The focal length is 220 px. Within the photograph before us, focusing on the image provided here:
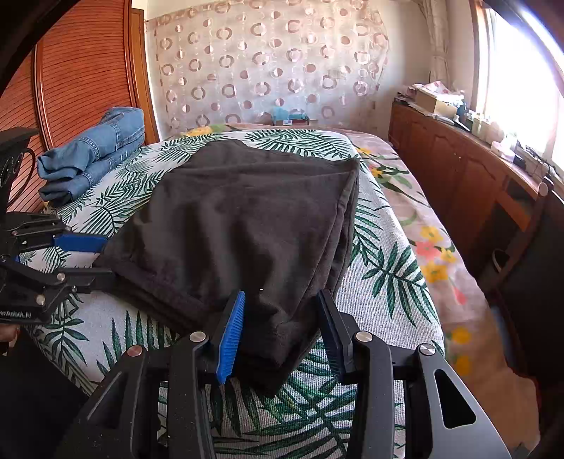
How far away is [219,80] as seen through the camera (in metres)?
1.571

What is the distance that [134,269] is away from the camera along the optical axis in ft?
0.425

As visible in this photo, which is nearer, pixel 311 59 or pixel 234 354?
pixel 234 354

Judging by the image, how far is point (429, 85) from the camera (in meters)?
1.085

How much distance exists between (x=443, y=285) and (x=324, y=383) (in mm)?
483

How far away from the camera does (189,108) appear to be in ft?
5.750

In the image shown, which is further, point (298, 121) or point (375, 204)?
point (298, 121)

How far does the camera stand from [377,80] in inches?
56.31

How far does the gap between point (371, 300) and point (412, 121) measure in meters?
1.828

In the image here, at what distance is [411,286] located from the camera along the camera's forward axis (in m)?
0.128

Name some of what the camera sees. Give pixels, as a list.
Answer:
- bright window [521,70]

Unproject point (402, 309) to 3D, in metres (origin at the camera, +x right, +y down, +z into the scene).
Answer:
(0.078, 0.044, 0.119)

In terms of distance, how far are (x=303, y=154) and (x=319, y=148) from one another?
0.039m

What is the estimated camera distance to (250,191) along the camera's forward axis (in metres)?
0.201

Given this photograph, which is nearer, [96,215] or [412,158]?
[96,215]

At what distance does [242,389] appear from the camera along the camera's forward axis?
3.57 inches

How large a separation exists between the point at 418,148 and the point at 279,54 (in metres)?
1.415

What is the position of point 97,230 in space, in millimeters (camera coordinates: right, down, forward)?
(-220, -12, 191)
